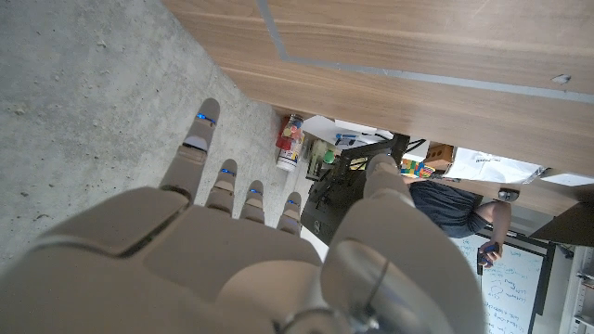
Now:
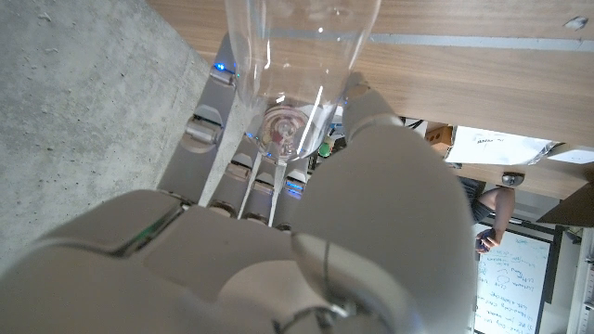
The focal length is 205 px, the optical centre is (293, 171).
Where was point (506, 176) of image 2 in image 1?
[502, 192]
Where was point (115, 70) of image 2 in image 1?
[152, 86]
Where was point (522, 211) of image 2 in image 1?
[517, 223]
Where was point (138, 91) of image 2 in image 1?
[169, 104]
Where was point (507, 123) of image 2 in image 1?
[503, 149]
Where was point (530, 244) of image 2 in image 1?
[524, 256]
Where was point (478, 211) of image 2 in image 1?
[474, 222]
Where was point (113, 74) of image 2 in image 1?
[150, 90]
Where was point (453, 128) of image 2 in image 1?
[454, 148]
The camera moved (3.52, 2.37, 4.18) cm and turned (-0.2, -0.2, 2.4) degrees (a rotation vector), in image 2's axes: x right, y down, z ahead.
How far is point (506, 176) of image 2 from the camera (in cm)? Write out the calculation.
Match in image 1: (502, 192)
Lens distortion: small
Corrected for the turn = (502, 192) rotated by (0.2, 0.2, -2.4) degrees = (504, 183)
Disparity in y = 183 - 176 = 7 px, too small to triangulate
Depth ≈ 87.9 cm
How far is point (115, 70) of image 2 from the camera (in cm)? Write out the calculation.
Match in image 1: (152, 86)
Lens distortion: small, but non-square pixels can throw off triangulation
Depth ≈ 38.1 cm
